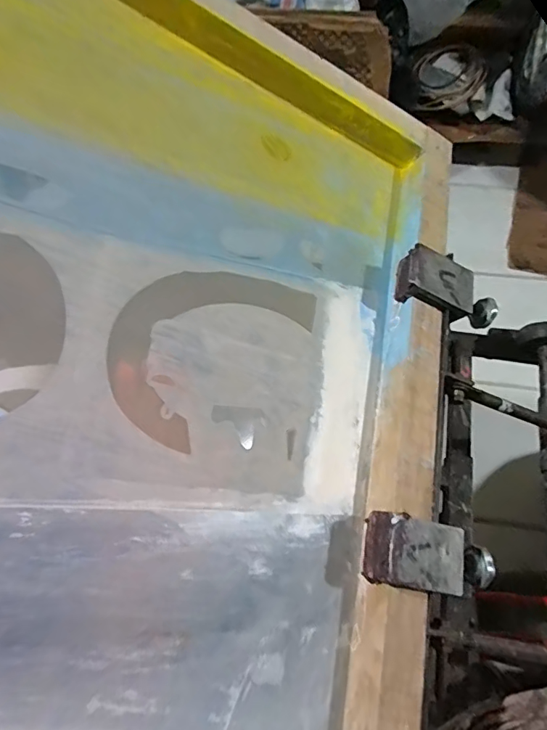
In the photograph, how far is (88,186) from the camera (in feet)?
1.253

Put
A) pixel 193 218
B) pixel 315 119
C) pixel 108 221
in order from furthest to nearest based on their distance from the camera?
pixel 315 119, pixel 193 218, pixel 108 221

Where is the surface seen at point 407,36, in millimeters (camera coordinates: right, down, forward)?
(440, -1080, 1485)

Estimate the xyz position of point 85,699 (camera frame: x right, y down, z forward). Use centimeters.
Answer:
(-11.7, 20.7, 28.0)

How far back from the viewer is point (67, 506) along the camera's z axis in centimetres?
30.5

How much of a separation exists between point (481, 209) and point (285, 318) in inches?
59.82

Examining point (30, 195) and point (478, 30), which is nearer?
point (30, 195)

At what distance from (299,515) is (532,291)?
4.754 ft

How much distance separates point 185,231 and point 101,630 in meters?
0.316

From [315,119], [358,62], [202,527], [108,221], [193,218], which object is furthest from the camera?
[358,62]

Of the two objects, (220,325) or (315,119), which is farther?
(315,119)

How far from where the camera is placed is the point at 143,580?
1.023ft

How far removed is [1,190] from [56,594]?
0.293 m

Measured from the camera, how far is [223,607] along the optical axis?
1.081ft

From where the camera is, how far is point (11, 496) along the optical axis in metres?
0.293

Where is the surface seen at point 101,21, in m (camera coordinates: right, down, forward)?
(-0.171, -0.342, 0.450)

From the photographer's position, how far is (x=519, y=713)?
411mm

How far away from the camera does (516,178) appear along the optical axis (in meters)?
1.697

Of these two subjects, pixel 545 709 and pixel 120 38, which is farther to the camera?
pixel 120 38

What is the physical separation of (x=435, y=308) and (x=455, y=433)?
19.9 cm

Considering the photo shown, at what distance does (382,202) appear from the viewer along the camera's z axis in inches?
20.64

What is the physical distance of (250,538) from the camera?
13.88 inches

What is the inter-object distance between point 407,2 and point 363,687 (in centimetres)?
188.7
